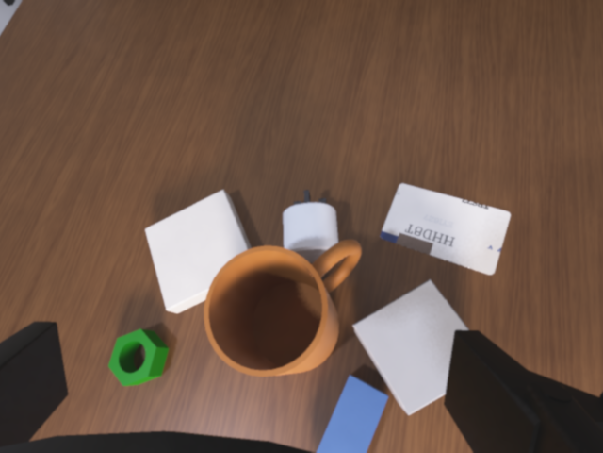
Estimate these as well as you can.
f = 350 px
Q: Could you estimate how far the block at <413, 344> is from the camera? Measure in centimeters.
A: 21.1 cm.
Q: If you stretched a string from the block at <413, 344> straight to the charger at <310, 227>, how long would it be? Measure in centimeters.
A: 10.5 cm.
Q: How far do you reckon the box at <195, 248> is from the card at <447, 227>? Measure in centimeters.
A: 21.0 cm.
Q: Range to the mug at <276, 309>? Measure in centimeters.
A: 28.4 cm.
